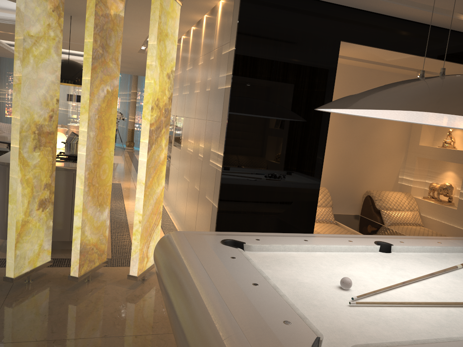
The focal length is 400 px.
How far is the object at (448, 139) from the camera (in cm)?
493.3
